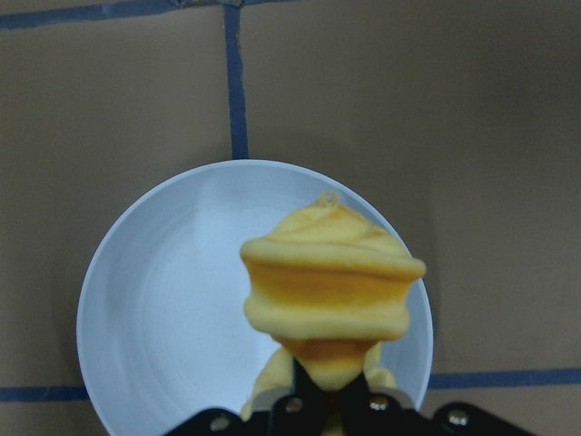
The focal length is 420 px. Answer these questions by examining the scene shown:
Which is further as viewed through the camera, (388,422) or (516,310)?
(516,310)

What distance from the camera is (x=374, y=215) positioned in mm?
239

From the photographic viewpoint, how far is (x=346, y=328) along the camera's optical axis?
120 millimetres

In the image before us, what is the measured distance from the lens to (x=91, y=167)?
266 millimetres

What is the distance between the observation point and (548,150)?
0.817 feet

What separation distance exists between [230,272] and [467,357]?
0.156 metres

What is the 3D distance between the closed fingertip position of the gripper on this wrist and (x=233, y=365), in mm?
122

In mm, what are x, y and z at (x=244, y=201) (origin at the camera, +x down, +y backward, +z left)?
(-10, -255, 29)

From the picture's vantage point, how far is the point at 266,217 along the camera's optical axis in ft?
0.847

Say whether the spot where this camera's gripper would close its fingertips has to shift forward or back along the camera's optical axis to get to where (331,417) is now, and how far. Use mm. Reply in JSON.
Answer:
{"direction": "back", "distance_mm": 35}

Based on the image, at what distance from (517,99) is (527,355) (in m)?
0.154

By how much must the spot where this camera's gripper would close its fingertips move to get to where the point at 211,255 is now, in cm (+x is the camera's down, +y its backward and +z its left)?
(-3.4, -10.3, 6.2)

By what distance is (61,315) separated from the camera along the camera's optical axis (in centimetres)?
27.4

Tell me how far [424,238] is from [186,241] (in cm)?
14.6

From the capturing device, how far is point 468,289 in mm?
256

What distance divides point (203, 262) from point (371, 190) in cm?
11.3

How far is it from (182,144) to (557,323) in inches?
9.99

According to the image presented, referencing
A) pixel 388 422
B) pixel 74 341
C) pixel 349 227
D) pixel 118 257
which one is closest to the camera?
pixel 388 422

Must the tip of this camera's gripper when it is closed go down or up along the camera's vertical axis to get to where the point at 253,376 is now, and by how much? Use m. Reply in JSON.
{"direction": "down", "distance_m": 0.042}

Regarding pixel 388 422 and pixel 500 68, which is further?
pixel 500 68

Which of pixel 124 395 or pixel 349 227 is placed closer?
pixel 349 227

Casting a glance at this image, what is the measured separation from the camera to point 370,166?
0.256 meters

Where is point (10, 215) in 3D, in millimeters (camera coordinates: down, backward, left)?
(-1, -271, 182)

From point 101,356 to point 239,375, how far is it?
8.4 cm

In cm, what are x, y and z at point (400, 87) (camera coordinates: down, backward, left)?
(-7.8, -25.2, -6.5)

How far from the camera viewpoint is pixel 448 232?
25.5cm

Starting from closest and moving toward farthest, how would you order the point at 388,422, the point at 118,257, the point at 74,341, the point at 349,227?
the point at 388,422
the point at 349,227
the point at 118,257
the point at 74,341
